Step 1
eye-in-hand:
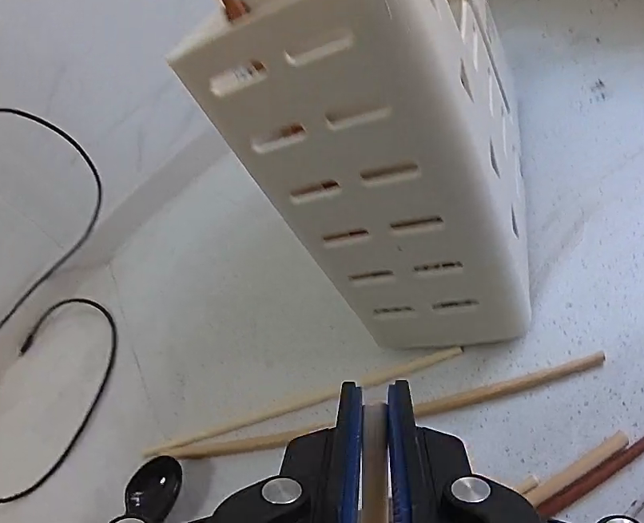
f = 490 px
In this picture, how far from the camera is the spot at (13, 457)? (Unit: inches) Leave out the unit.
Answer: 13.9
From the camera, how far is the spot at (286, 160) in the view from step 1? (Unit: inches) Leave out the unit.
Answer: 6.2
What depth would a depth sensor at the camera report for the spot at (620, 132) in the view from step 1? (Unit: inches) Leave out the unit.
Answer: 10.2
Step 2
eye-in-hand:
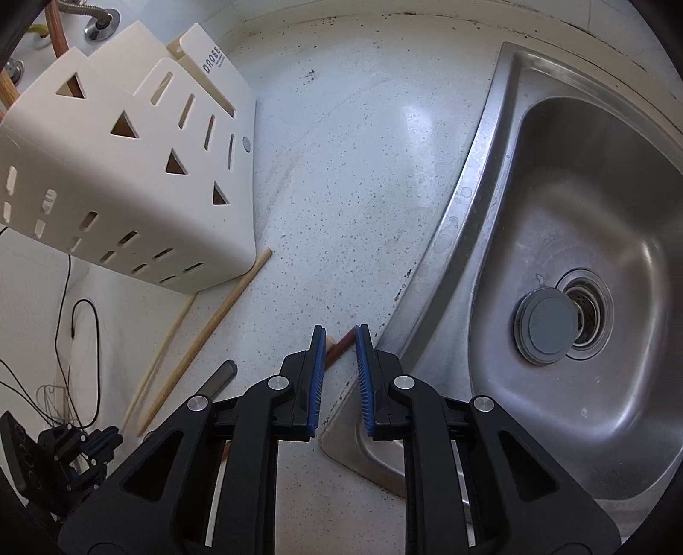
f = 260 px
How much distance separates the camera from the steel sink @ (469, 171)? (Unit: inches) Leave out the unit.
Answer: 5.1
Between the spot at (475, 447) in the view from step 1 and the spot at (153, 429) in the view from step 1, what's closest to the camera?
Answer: spot at (475, 447) in the view from step 1
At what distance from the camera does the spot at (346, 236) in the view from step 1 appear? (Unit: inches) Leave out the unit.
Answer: 7.1
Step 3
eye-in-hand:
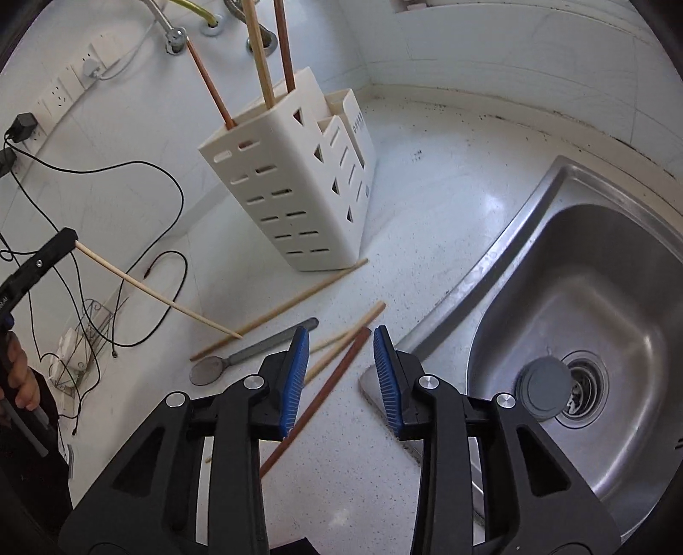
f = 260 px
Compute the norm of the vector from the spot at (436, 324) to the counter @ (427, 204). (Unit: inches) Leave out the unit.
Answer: 5.7
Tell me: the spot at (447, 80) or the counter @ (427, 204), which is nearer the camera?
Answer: counter @ (427, 204)
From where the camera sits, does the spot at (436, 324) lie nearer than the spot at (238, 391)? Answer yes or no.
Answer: No.
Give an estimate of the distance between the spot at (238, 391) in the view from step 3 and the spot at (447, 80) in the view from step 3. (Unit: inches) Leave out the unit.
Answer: 21.9
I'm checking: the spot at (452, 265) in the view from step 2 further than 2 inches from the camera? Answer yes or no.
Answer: Yes.
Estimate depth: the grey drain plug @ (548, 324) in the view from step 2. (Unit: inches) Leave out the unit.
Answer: 8.1
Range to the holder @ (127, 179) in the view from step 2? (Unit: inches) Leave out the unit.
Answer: 2.9
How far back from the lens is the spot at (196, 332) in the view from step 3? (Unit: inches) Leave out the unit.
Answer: 11.8
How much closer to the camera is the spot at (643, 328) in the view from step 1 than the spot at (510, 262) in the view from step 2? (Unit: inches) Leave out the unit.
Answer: 2.7
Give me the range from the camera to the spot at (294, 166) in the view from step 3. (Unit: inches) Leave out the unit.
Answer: 6.8
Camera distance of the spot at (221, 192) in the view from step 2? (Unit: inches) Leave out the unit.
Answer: 5.5
